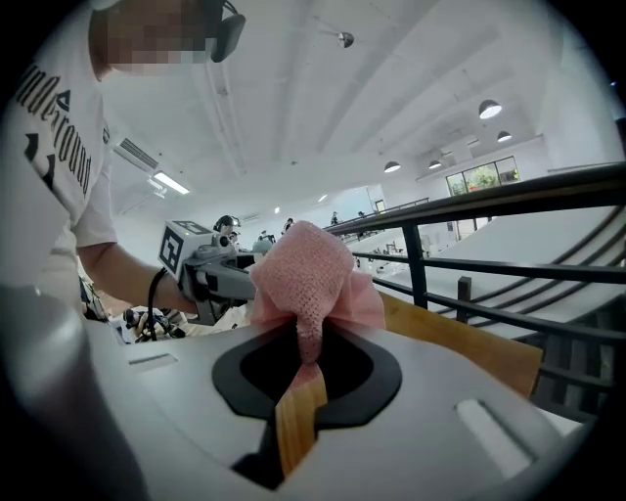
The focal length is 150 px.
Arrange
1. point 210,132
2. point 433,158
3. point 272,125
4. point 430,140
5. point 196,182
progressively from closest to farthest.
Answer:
point 210,132
point 272,125
point 196,182
point 430,140
point 433,158

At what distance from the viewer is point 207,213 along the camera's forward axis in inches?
153.85

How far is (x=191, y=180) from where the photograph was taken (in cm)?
308.7

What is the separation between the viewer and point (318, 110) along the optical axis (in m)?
2.577

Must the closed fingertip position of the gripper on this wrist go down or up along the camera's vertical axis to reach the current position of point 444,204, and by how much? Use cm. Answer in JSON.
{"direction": "up", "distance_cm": 18.5}

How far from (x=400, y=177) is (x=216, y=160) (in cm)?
643.6

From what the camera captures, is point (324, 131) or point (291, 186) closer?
point (324, 131)

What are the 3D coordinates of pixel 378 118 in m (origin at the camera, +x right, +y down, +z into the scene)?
(1.755, -3.427, 3.082)

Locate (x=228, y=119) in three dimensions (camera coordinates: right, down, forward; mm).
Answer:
(-1506, -2228, 1929)

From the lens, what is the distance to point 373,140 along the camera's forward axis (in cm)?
400.1

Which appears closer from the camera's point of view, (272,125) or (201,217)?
(272,125)

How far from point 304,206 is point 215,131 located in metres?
3.364

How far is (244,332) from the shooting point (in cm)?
7.0

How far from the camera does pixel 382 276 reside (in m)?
4.864

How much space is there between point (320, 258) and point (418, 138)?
21.149 ft

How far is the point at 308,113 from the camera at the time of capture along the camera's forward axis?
2.628 metres

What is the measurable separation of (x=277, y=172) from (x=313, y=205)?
1.630 meters

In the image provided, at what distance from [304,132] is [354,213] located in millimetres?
3278

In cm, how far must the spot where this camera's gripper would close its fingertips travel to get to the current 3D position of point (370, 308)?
5.7

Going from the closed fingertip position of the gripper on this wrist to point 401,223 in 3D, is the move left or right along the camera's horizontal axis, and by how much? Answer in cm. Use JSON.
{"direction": "right", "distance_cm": 38.5}

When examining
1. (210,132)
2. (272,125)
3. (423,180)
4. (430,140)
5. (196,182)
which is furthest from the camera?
(423,180)

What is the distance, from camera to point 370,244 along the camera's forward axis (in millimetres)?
5149

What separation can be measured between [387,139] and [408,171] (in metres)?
2.036

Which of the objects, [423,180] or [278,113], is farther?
[423,180]

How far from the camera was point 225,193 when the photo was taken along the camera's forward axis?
12.698 ft

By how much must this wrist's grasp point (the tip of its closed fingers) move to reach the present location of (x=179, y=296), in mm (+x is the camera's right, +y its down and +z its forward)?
(-199, 27, 68)

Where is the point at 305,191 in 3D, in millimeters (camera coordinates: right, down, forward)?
(-245, -1744, 4600)
